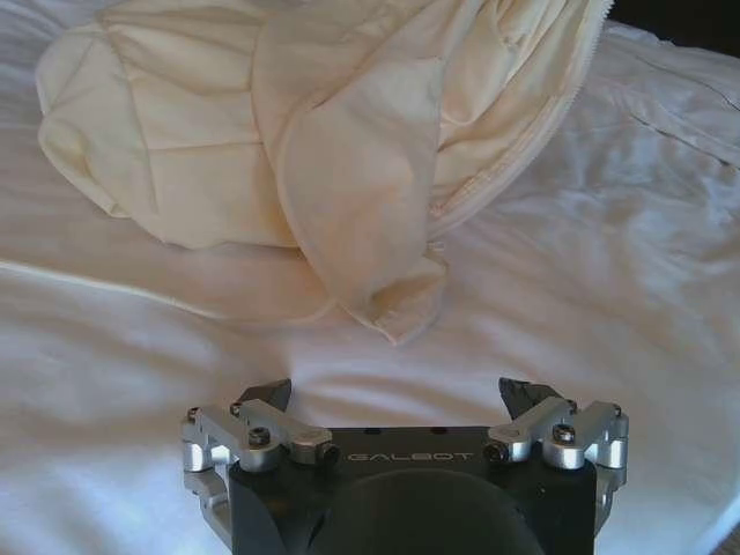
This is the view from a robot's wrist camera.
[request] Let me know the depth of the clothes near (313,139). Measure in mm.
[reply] It's 249 mm away.
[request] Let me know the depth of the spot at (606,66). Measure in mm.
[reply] It's 849 mm away.
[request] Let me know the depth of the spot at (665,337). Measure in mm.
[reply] It's 322 mm away.
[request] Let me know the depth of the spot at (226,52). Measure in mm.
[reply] It's 271 mm away.
